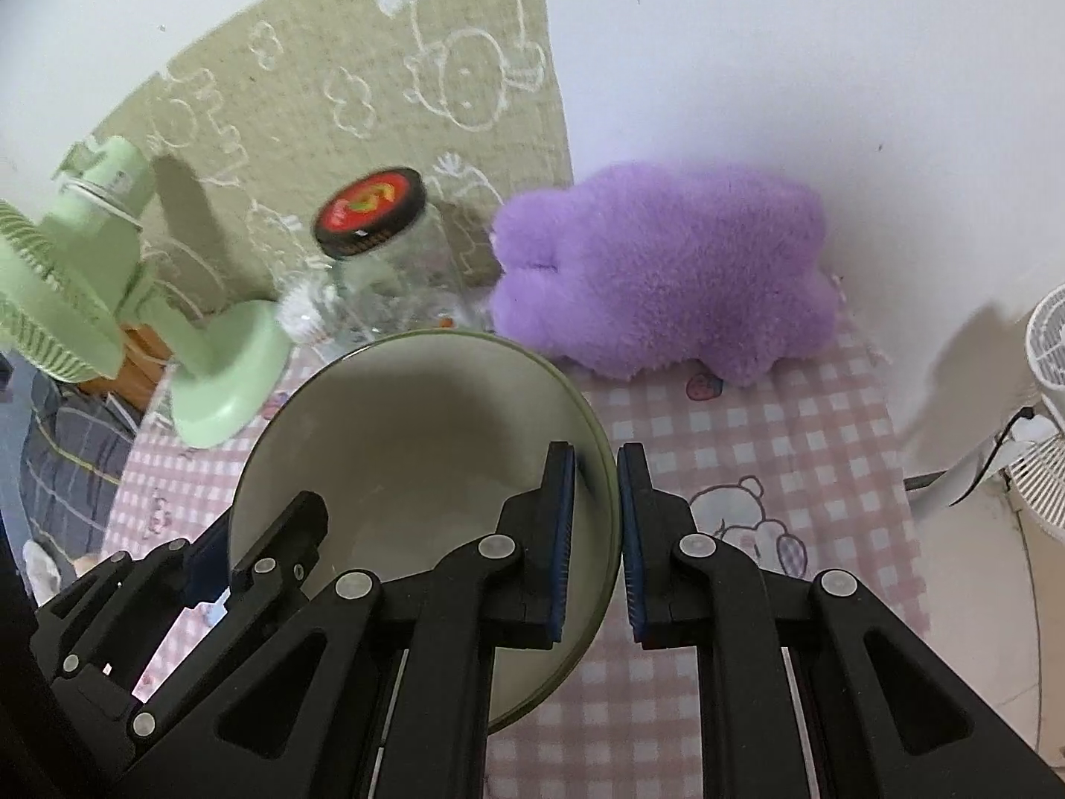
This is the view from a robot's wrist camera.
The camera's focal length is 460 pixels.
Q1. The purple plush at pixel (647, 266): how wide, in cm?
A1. 12.1 centimetres.

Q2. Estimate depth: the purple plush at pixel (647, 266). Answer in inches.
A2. 9.9 inches.

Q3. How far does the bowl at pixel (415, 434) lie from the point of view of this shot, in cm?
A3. 15.6 centimetres.

